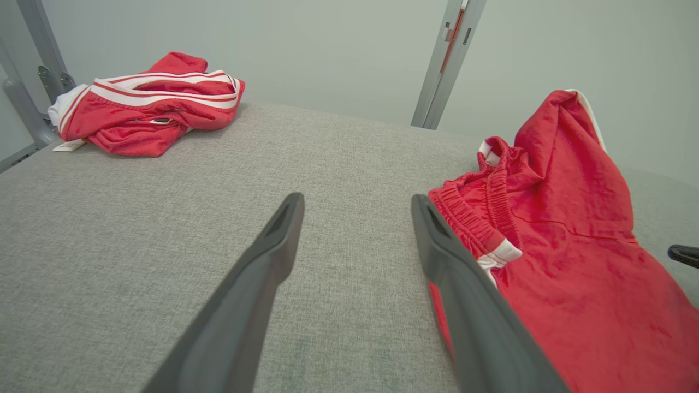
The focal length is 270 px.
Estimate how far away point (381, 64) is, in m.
0.648
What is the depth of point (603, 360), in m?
0.167
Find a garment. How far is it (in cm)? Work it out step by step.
Location: (129, 112)
Edges: (64, 139), (236, 79)
Size in pixels = √((236 - 64)² + (139 - 79)²) = 182 px
True size ≈ 19.3 cm
Distance = focal length · true size / size in pixels = 270 · 19.3 / 182 = 28.6 cm
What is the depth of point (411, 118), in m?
0.726
